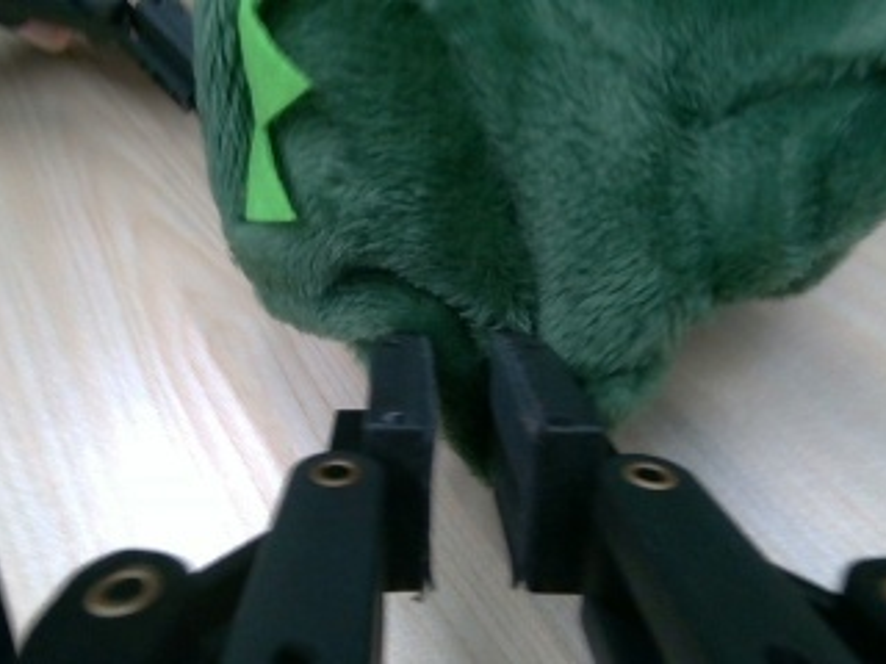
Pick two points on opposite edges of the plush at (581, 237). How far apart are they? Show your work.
True span ≈ 9.5 cm
Endpoints: (228, 237), (862, 237)
Span in pixels = 862 - 228 = 634 px
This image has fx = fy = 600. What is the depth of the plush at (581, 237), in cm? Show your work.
Distance = focal length · true span / span in pixels = 600 · 9.5 / 634 = 9.0 cm
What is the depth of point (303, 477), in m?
0.067
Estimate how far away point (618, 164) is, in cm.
9.0
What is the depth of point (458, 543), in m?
0.126
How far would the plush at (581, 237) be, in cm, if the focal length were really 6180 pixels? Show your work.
Distance = focal length · true span / span in pixels = 6180 · 9.5 / 634 = 92.6 cm
